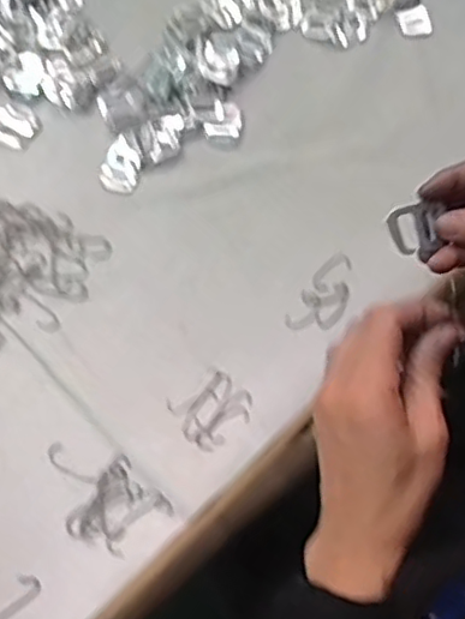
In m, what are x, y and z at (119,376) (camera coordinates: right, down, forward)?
(-0.078, 0.047, 0.506)

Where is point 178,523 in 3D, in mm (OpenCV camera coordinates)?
(-36, 142, 469)

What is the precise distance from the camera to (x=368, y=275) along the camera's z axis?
0.52 m

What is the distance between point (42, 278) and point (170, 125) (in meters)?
0.15

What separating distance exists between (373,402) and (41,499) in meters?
0.27

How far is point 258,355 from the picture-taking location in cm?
50.9

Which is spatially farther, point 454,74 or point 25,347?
point 454,74

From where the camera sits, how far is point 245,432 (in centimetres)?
49.1

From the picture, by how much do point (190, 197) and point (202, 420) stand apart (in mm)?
170

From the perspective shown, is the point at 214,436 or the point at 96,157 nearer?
the point at 214,436

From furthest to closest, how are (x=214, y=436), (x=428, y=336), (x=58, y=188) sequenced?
(x=58, y=188) > (x=214, y=436) > (x=428, y=336)

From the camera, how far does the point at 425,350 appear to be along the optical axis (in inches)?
13.27

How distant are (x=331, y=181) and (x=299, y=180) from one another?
0.079ft

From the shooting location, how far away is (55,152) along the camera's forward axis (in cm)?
56.5

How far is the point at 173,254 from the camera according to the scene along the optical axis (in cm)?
53.6

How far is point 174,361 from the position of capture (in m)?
0.51

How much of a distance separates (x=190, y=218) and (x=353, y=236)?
0.400ft

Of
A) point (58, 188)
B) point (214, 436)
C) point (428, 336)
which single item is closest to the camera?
point (428, 336)

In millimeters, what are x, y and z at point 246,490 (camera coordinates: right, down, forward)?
(10, 123, 480)

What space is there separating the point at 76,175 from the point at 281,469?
0.873ft

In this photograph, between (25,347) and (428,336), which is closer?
(428,336)

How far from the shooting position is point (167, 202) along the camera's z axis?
0.55 meters

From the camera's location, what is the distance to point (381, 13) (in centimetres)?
59.4
